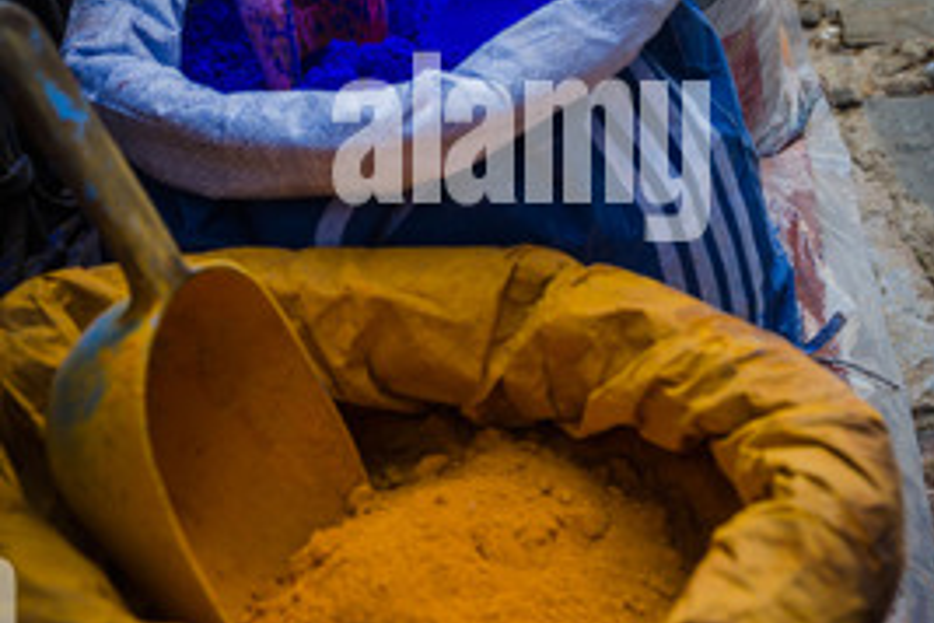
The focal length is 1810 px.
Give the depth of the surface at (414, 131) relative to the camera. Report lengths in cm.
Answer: 130.0cm
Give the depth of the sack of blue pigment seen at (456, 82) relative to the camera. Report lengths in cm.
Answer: 132.2cm
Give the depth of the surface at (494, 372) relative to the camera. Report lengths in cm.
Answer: 128.1cm
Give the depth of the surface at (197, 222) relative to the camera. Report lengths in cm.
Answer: 140.7cm
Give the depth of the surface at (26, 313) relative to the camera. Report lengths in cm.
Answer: 127.6cm
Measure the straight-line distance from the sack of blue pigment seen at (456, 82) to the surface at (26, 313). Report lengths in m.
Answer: 0.346m
